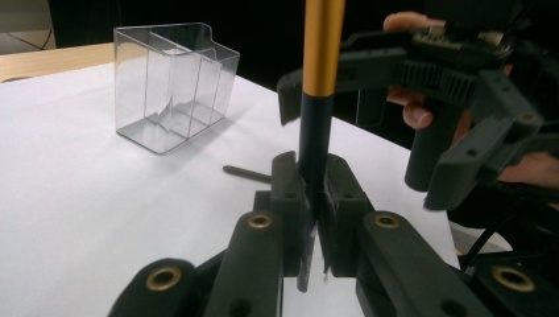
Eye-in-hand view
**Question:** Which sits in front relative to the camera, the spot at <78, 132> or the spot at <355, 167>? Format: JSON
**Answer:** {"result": "spot at <78, 132>"}

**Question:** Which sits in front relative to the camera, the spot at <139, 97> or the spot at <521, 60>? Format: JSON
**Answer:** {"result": "spot at <521, 60>"}

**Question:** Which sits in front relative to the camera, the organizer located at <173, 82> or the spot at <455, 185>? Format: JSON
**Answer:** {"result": "spot at <455, 185>"}

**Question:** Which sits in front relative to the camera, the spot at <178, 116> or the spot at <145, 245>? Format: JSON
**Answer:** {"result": "spot at <145, 245>"}

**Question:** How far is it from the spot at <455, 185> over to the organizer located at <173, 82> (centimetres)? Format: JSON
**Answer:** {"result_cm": 21.9}

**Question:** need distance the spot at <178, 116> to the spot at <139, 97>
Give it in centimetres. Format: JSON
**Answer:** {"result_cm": 3.8}

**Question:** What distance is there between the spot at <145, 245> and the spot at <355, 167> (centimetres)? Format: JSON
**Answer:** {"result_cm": 26.5}

